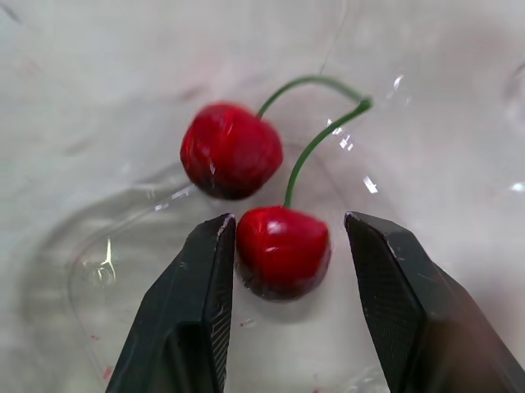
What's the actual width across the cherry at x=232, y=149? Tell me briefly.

Probably around 2.9 cm.

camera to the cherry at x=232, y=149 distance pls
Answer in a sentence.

I'd estimate 9.4 cm.

